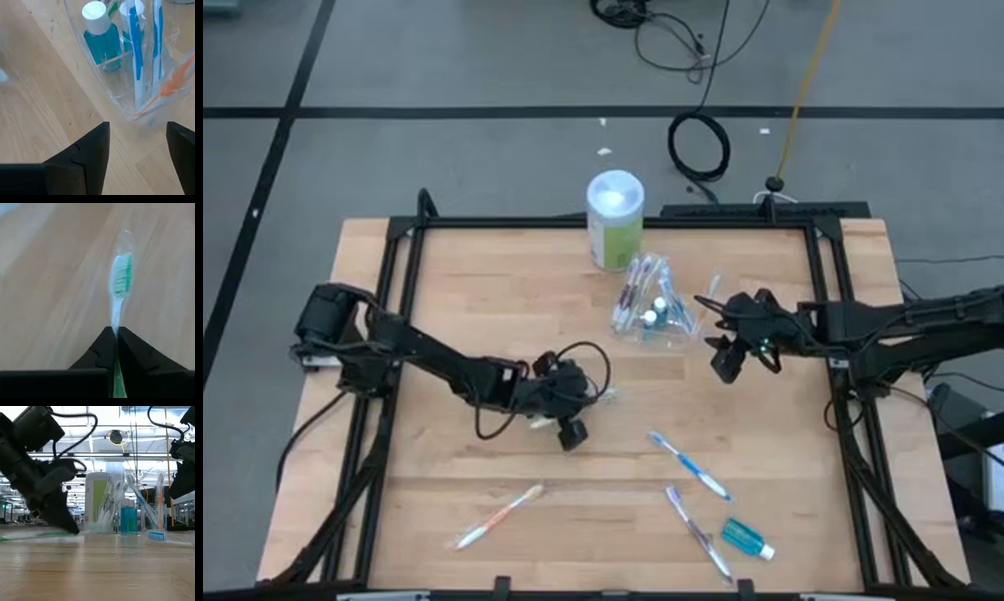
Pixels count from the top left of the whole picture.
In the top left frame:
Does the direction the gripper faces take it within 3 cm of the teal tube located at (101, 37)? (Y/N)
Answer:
N
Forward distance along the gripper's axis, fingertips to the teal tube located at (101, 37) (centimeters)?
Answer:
9.1 cm
